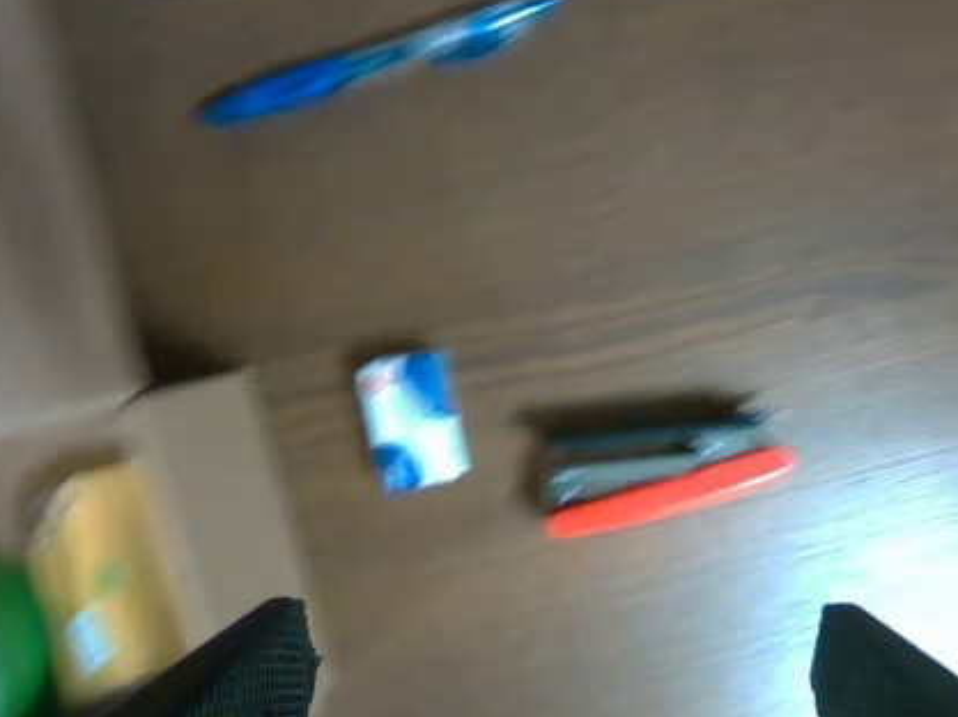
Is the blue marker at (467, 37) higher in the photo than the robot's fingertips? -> Yes.
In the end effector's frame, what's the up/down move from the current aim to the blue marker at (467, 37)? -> 6.5 cm up.
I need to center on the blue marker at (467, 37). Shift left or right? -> Left.
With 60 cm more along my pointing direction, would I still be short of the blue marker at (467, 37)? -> No.
